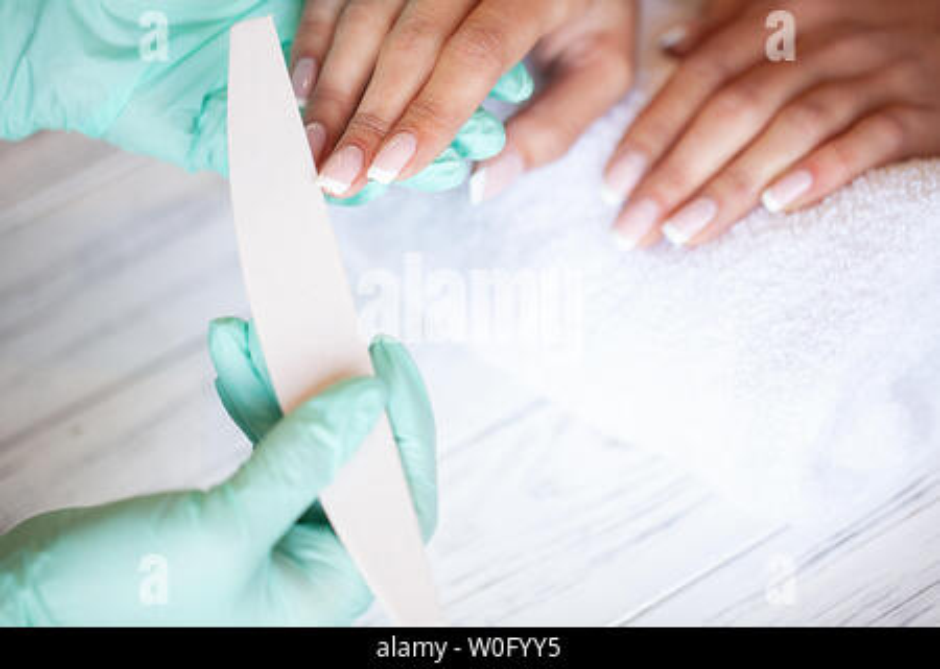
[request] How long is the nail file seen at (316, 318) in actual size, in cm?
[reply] 16.8 centimetres
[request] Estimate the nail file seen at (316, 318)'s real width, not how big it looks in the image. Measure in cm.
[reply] 2.7 centimetres
